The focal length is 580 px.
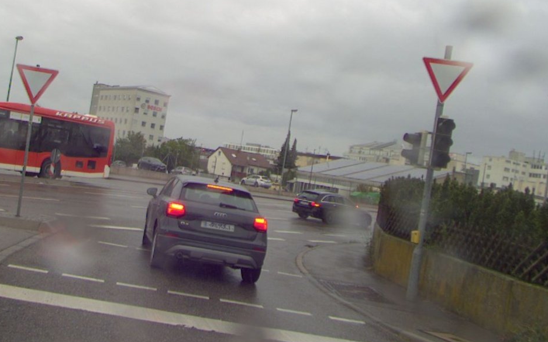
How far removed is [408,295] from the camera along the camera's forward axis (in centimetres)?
1114

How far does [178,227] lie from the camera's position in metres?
8.58

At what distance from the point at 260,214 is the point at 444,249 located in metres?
3.88

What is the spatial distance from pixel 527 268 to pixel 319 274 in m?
4.40

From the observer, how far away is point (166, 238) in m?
8.55

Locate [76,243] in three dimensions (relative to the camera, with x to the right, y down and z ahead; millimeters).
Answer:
(-3506, 1250, 9911)

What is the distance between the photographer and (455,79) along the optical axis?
10.4 meters

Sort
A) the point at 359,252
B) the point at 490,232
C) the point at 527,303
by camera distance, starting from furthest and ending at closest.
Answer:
the point at 359,252 → the point at 490,232 → the point at 527,303

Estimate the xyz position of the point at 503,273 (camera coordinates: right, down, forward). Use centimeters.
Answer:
(337, 147, 940)

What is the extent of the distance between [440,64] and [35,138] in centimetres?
1969

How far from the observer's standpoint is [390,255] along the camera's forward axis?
42.1 ft

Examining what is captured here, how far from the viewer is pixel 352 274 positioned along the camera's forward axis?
12979 millimetres

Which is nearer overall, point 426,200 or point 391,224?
point 426,200

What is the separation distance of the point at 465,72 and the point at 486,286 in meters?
3.49

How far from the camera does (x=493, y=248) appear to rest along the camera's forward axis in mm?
9622

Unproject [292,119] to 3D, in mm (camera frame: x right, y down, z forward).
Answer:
(1542, -4716, 55242)

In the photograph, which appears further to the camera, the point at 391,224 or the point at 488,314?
the point at 391,224

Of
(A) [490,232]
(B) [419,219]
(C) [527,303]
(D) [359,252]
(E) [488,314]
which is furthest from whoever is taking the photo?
(D) [359,252]

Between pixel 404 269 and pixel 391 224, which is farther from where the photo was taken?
pixel 391 224

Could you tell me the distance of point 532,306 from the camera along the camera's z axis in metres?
8.30

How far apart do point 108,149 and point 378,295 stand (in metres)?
18.1

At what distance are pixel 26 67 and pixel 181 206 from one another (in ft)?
14.9

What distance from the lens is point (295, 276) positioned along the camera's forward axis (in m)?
11.2
